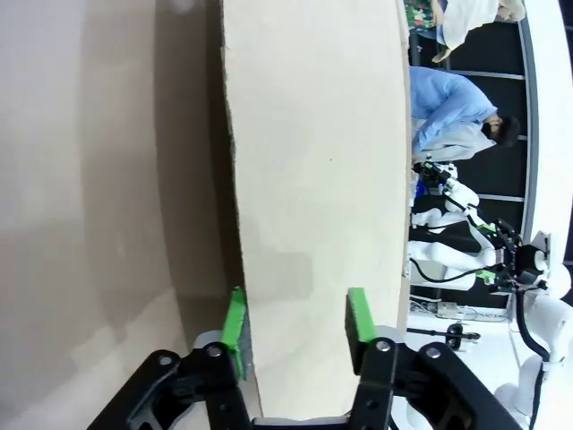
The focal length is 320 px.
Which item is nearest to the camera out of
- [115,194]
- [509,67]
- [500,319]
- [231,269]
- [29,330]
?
[29,330]

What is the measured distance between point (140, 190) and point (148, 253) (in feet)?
0.098

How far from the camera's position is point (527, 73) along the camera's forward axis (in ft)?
10.131

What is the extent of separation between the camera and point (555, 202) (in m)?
3.263

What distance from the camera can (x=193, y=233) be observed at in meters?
0.175

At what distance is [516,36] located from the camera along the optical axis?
9.903 ft

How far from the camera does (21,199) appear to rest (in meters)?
0.084

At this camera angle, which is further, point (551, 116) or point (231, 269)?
point (551, 116)

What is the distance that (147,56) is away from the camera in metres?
0.130

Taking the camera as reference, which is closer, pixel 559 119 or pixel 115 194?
pixel 115 194

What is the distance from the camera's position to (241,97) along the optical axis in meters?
0.122

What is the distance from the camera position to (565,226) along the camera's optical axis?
3.265m

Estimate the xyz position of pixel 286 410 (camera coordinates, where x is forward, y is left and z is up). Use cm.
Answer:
(16.5, 0.0, -11.0)

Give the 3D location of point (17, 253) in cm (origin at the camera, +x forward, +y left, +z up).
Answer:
(8.4, 9.2, -1.1)

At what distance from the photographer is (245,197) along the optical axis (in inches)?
5.13

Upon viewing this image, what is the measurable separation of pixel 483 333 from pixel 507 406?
4.309 metres

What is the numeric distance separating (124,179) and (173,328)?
0.083m

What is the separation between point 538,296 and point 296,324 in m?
0.690

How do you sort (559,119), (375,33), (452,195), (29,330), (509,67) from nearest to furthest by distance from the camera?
1. (29,330)
2. (375,33)
3. (452,195)
4. (559,119)
5. (509,67)

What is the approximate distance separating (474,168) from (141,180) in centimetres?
453.0

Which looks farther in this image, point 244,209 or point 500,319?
point 500,319

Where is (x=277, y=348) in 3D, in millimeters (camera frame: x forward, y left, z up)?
(151, 4, -63)

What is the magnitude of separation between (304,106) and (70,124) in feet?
0.325
